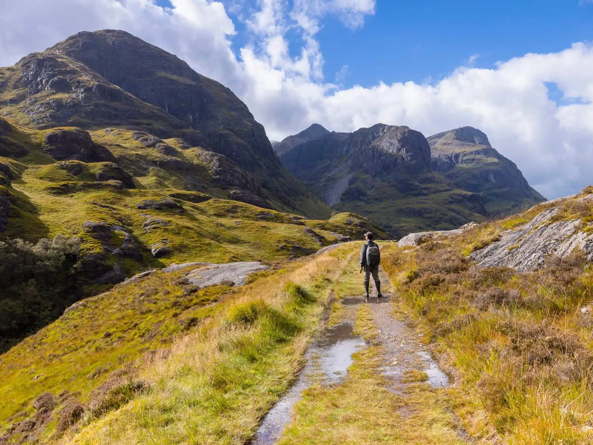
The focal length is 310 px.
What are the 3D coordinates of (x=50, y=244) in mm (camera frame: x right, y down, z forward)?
(-46898, 4341, 59402)

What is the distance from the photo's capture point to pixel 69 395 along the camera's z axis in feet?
52.0

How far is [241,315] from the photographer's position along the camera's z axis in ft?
41.5

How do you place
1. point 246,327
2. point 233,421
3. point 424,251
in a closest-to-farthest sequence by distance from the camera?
point 233,421, point 246,327, point 424,251

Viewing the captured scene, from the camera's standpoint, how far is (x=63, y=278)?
56324 millimetres

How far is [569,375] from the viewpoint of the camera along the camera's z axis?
513cm

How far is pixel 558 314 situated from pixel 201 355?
404 inches

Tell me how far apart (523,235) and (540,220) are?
46.8 inches

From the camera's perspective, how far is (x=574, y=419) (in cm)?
415

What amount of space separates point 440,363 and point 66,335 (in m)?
33.6

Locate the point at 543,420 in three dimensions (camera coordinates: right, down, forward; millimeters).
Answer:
(3455, 2771, 4196)

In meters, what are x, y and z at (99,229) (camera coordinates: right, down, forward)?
(-47.37, 1.78, 74.67)

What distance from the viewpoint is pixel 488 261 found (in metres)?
15.0

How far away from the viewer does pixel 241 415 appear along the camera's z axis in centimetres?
638

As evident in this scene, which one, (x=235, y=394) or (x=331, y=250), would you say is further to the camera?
(x=331, y=250)

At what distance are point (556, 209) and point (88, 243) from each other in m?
77.9

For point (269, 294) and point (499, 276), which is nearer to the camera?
point (499, 276)

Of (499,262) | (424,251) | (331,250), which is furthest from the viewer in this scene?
(331,250)

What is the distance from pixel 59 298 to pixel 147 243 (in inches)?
1163

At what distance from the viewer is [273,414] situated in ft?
21.2

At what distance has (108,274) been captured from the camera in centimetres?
6071

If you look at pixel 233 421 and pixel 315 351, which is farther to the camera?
pixel 315 351

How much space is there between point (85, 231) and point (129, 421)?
3137 inches
